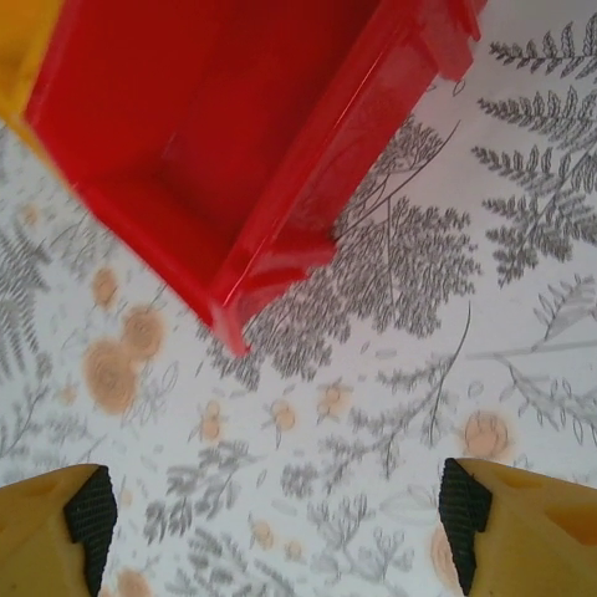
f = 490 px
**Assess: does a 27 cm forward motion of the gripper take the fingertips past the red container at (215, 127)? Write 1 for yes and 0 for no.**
1

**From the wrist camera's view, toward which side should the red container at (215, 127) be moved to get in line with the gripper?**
Right.

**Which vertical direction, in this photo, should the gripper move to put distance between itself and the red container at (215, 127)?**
Down.

